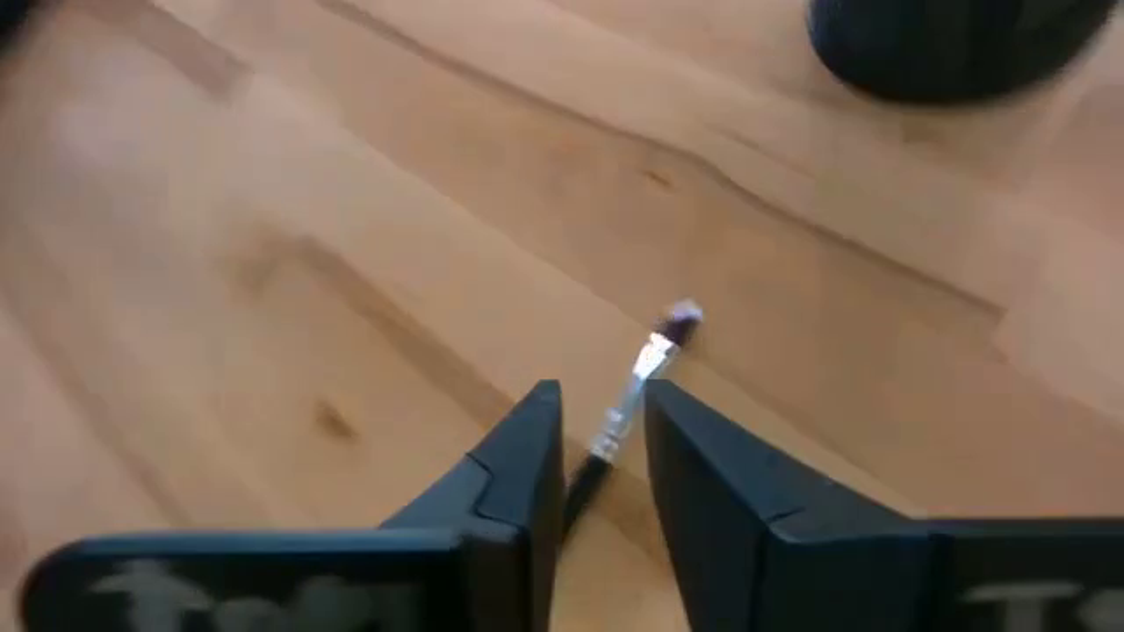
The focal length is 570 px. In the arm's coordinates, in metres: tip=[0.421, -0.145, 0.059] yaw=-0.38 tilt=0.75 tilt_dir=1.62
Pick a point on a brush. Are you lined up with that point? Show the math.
Brush: at (673, 332)
Spot straight below the gripper: (677, 440)
Offset right in the image ≈ 0.001 m
Offset up in the image ≈ 0.032 m
Image right, in the arm's axes = (cos(yaw), sin(yaw)) = (cos(-0.38), sin(-0.38)) = (0.929, -0.371)
Image up, in the arm's axes = (-sin(yaw), cos(yaw)) = (0.371, 0.929)
Move = offset right × image right + offset up × image up = 0.001 × (0.929, -0.371) + 0.032 × (0.371, 0.929) = (0.013, 0.029) m
Target = tip + move = (0.421, -0.145) + (0.013, 0.029) = (0.434, -0.116) m
Distance to move = √(0.013² + 0.029²) = 0.032 m
Lined up (within 0.02 m)? 0.032 ≥ 0.02, so no
